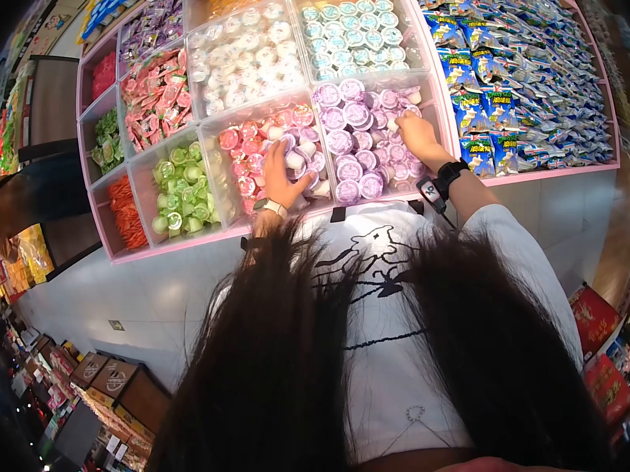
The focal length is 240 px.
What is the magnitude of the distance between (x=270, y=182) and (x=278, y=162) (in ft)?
0.14

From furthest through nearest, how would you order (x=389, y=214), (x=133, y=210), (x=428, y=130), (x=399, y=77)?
(x=133, y=210)
(x=399, y=77)
(x=428, y=130)
(x=389, y=214)

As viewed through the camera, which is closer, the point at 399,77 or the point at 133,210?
the point at 399,77

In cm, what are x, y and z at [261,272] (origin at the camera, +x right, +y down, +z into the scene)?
(-4.8, 3.2, 21.1)

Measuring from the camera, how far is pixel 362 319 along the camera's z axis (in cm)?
18.8

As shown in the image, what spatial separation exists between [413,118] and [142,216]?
0.68m

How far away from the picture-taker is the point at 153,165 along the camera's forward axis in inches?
22.01

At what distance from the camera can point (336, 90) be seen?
390mm

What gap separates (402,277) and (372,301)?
0.04m

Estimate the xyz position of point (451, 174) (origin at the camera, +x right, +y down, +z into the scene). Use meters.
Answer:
(0.230, -0.105, 0.353)

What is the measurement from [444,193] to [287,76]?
386 mm

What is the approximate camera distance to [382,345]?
17.0 cm

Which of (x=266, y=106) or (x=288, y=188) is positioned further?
(x=266, y=106)

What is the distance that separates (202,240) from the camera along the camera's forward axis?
0.58m

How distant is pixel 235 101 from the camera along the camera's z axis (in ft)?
1.44

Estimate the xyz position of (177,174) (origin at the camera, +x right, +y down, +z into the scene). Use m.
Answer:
(-0.374, -0.165, 0.562)

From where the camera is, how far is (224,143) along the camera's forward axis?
0.50 m

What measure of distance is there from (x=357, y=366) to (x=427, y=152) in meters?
0.40

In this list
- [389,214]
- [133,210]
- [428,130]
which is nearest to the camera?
[389,214]

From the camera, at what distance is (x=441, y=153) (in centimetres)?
41.0

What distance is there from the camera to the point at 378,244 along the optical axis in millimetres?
254

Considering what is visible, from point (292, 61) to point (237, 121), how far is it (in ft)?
0.64
